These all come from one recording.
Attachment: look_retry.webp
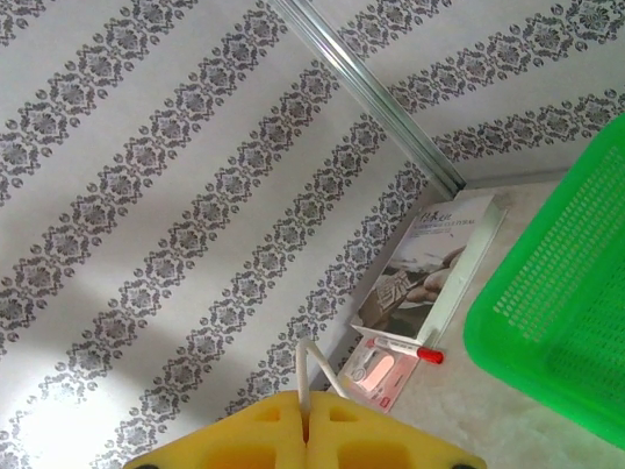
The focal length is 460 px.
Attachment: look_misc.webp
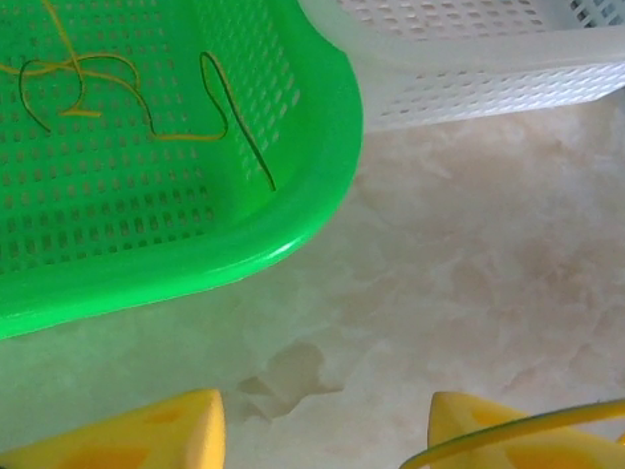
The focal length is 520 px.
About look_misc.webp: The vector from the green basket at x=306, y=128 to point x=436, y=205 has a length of 0.13 m.
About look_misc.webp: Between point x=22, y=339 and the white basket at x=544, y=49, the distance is 0.24 m.
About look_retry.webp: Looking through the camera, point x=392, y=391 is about 0.66 m away.
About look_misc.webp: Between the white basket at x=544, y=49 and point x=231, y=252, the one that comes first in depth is point x=231, y=252.
